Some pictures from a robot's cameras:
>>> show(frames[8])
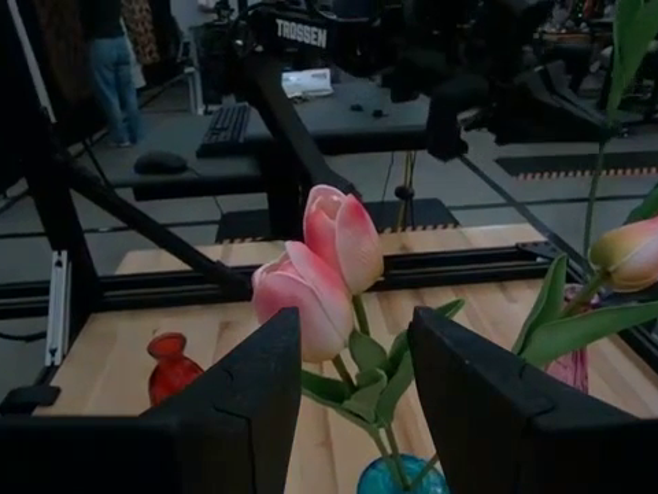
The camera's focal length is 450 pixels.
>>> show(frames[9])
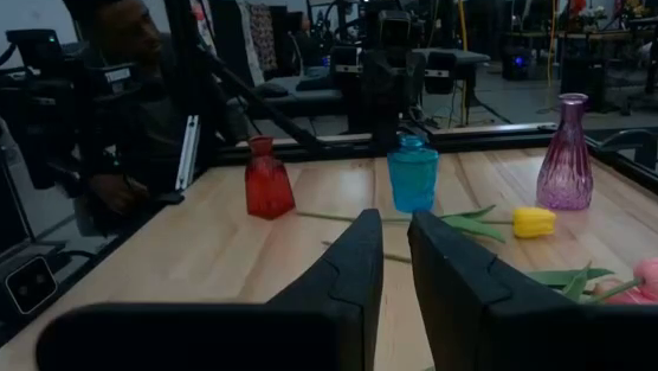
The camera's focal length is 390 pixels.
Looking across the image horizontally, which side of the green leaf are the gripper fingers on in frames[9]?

Left

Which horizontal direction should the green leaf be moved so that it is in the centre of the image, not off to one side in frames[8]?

Left

